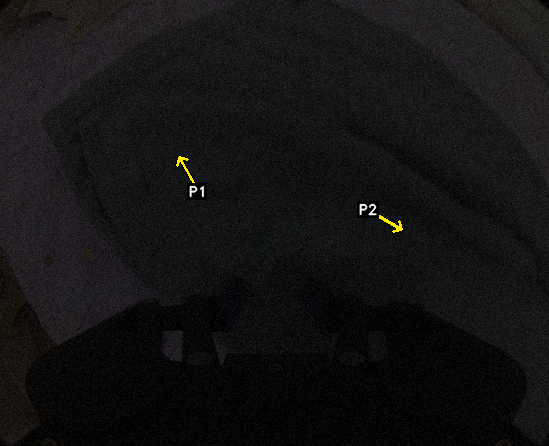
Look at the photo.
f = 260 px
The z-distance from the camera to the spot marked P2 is 0.148 m.
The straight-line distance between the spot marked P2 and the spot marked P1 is 0.143 m.
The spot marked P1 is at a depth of 0.143 m.
